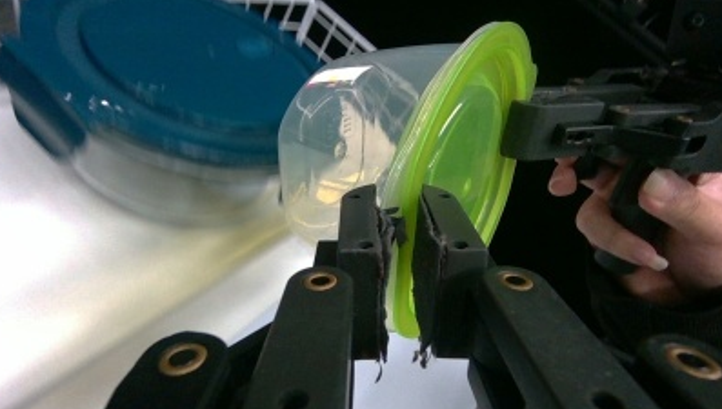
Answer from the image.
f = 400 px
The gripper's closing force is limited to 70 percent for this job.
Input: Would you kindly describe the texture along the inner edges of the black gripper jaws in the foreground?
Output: Ragged and frayed
Input: What's the depth of the green lid @ 464,142 in this frame? In centimetres, please. Roughly is fine. Return JSON.
Output: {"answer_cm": 16}
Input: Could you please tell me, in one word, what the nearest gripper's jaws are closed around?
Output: Lid
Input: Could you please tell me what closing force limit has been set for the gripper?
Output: The closing force limit is set to 70 percent.
Input: Can you tell how far pixel 180,77 is from the camera? In centimetres, please. Roughly is fine. Return JSON.
Output: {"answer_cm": 19}
Input: depth from camera for pixel 539,39
In centimetres, please. Roughly is fine. Return JSON.
Output: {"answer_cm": 100}
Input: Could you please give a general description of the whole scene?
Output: A black gripper in the foreground grasps the rim of a lime-green lid on a clear plastic container, while a second black gripping device, held by a hand, touches the lid from the right. A clear container with a dark blue lid sits on a white surface at the left, with part of a white wire rack behind it. The background at the upper right is dark.
Input: Which is further into the scene, pixel 710,266 or pixel 621,108? Return JSON.
Output: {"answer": "pixel 710,266"}
